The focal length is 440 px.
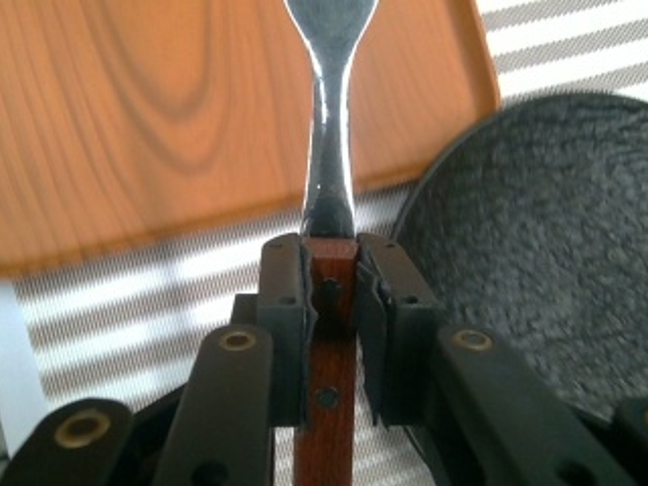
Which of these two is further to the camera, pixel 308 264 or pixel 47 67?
pixel 47 67

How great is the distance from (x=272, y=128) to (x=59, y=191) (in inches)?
4.00

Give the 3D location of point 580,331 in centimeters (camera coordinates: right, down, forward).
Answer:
(12.6, 4.4, 22.8)

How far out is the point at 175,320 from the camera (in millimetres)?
199

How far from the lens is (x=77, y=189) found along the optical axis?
7.52 inches

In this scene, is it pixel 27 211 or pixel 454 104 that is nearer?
pixel 27 211

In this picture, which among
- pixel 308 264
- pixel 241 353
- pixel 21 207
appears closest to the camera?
pixel 241 353

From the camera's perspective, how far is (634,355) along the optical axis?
0.232 metres

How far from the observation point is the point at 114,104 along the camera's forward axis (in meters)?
0.196

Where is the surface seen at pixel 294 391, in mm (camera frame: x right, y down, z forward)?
(-5, 26, 77)

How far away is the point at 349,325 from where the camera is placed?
95mm

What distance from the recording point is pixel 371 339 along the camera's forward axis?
85mm

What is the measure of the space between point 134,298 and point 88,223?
0.040 metres

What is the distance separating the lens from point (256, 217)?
207 millimetres

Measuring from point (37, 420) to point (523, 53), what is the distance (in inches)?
11.72

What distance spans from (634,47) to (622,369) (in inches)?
6.71

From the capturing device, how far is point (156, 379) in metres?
0.197

